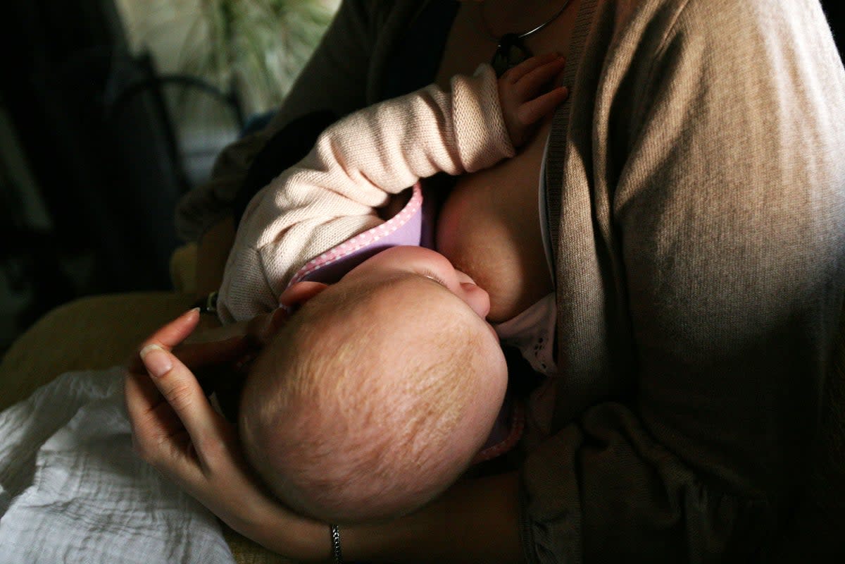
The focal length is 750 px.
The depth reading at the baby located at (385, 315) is 37.6 cm.
